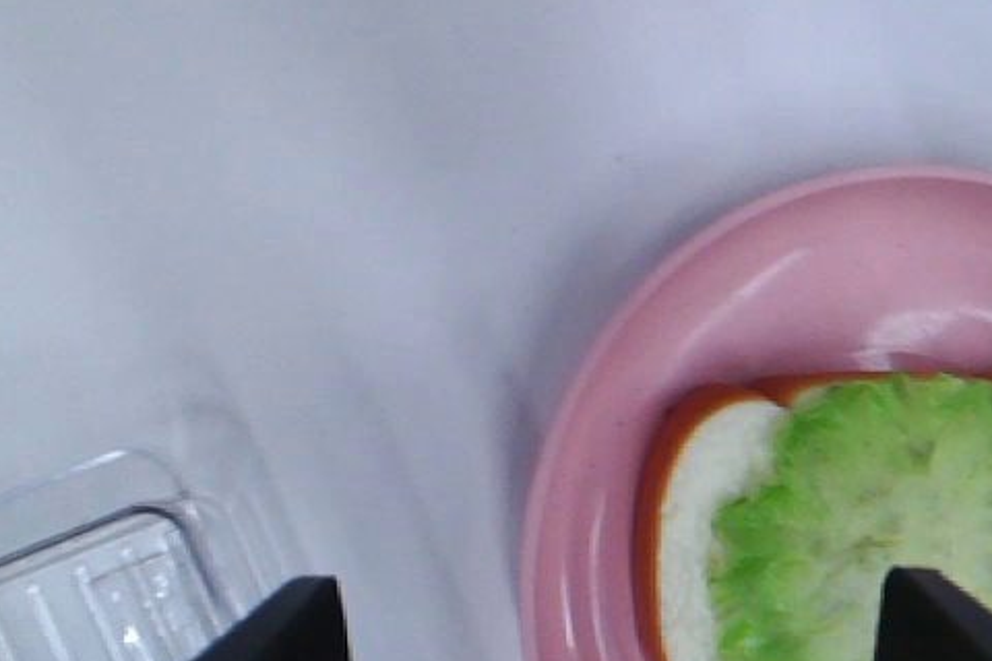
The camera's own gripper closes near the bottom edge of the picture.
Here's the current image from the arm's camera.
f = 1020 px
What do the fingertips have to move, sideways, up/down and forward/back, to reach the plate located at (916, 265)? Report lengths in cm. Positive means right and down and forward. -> [+8.5, -0.3, +16.4]
